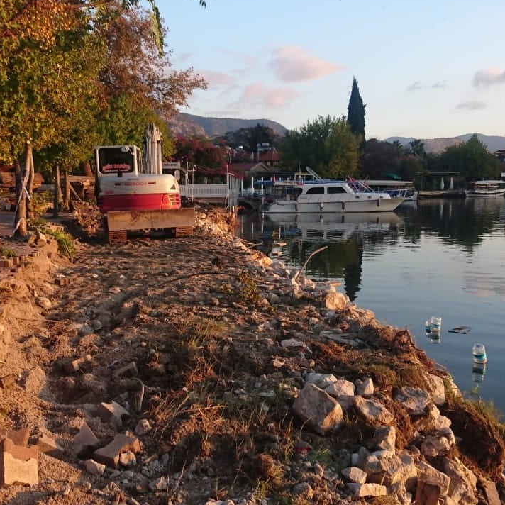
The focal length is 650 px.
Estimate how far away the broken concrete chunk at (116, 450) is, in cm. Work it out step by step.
Edge pixels: (97, 462), (137, 437)
True size ≈ 33.1 cm
Size in the image = sqrt((137 - 97)^2 + (462 - 437)^2) = 47 px
Depth = focal length * true size / size in the image = 650 * 33.1 / 47 = 457.8 cm
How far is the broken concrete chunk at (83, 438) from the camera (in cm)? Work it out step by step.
Edge pixels: (72, 452), (95, 434)
True size ≈ 20.8 cm
Size in the image = sqrt((95 - 72)^2 + (452 - 434)^2) = 29 px
Depth = focal length * true size / size in the image = 650 * 20.8 / 29 = 466.2 cm
